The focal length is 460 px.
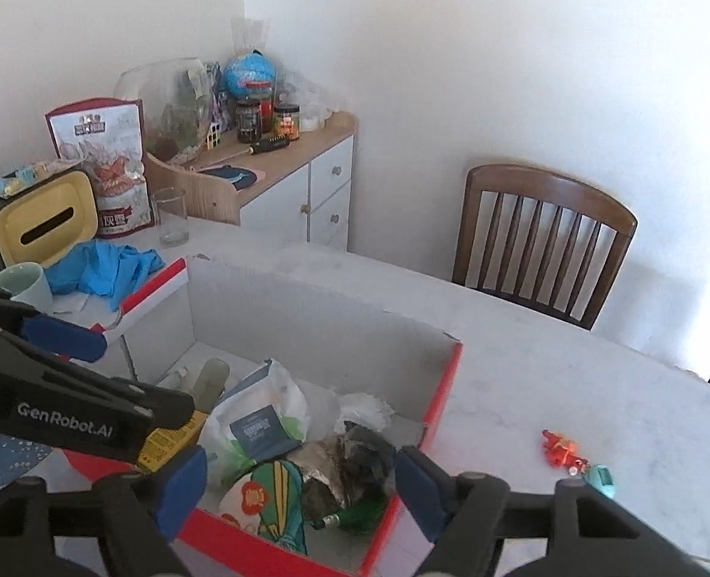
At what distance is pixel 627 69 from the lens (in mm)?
886

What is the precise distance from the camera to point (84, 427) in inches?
4.67

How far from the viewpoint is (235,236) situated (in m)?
0.70

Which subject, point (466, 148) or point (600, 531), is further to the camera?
point (466, 148)

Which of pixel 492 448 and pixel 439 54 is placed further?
pixel 439 54

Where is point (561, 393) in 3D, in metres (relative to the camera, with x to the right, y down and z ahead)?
(0.236, 0.111, 0.470)

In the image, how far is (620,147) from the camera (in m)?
1.00

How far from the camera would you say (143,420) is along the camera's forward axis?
5.35 inches

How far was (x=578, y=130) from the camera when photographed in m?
1.02

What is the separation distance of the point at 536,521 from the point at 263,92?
1.18 meters

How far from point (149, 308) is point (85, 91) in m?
0.64

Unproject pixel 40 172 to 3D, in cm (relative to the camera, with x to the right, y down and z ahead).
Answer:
(-42.9, -17.9, 51.4)

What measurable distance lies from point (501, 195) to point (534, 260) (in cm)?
20.8

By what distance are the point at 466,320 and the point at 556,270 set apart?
0.74 meters

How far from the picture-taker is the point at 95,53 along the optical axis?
28.36 inches

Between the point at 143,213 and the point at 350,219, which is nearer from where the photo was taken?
the point at 143,213

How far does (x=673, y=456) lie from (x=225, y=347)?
0.53 m

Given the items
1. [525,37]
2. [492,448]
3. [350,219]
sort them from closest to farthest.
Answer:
[492,448], [525,37], [350,219]

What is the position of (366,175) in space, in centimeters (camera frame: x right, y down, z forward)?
(3.7, -32.8, 129.4)

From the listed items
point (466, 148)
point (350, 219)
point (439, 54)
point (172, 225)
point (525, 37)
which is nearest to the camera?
point (172, 225)

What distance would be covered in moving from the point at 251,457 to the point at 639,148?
1162 millimetres

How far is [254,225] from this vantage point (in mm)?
815

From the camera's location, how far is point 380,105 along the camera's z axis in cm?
117.5
